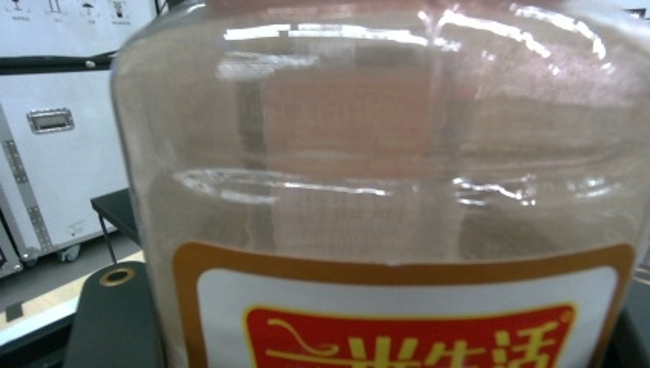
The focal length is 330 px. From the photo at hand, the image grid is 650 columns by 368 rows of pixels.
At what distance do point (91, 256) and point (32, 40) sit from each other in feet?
3.485

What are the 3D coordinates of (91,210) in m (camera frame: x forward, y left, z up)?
(1.746, 1.232, -0.146)

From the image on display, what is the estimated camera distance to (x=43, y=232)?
1.626 m

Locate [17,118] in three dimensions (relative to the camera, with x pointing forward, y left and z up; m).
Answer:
(1.450, 1.345, 0.282)

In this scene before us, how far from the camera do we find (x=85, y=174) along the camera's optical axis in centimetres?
168.1

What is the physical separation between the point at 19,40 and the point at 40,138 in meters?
0.416

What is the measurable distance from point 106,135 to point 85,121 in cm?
11.1

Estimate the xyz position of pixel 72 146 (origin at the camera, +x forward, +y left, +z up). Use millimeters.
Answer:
(1614, 1230, 180)

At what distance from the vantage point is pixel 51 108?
5.001ft

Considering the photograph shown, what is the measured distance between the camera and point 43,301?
584 mm

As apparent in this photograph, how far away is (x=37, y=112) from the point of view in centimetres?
149.2

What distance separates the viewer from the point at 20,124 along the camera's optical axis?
4.796ft

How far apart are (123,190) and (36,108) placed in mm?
1495

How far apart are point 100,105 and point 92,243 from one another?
0.769 metres

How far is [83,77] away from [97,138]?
297 mm

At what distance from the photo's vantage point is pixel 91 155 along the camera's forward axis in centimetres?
167.8

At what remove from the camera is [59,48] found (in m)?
1.509

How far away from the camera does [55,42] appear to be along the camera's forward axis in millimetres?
1496
